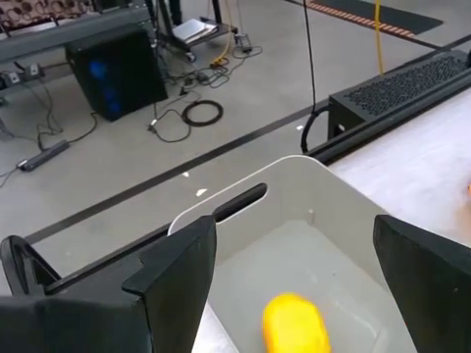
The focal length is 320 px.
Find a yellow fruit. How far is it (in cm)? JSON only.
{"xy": [294, 324], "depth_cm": 21.9}
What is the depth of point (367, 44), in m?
2.72
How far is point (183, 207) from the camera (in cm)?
155.5
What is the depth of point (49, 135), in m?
2.15
